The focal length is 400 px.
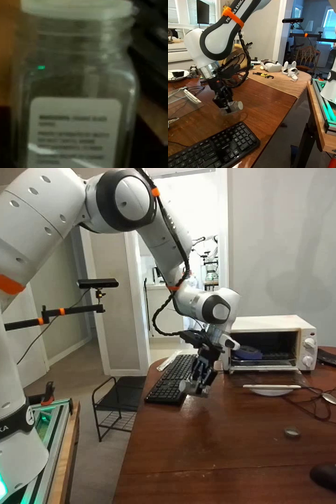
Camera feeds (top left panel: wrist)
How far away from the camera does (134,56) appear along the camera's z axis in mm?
229

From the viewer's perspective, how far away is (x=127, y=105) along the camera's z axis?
0.141m

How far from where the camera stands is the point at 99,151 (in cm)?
14.4

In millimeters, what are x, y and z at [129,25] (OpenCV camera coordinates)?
(14, -20, 143)

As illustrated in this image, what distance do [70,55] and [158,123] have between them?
4.84 inches

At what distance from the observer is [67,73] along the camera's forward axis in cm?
13.6

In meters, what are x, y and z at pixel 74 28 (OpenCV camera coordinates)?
(-0.003, -0.018, 0.135)

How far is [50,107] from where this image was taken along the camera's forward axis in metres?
0.136

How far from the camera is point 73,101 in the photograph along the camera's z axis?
13.7cm

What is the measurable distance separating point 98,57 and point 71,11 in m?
0.017

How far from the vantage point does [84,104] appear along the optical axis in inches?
5.44

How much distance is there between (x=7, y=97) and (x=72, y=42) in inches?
4.00

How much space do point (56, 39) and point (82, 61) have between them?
0.011 metres

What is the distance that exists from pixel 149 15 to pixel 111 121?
103 millimetres

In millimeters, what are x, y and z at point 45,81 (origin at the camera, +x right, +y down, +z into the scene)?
(-13, -1, 135)

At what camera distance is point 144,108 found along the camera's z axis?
0.802 ft

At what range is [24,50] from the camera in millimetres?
139
